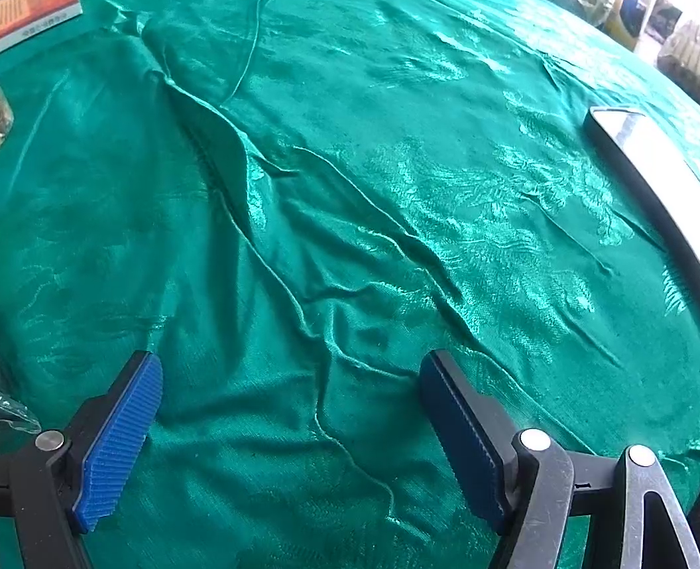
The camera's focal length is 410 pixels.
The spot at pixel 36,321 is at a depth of 114 millimeters.
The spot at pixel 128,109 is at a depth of 177 millimeters.
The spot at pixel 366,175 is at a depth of 162 millimeters.
